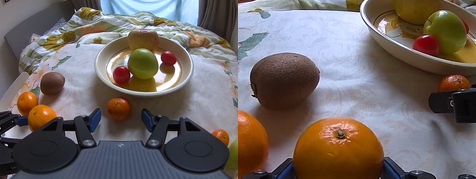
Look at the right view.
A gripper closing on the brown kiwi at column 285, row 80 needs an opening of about 0.062 meters.
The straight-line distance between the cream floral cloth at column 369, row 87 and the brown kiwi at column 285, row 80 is 0.084 meters.
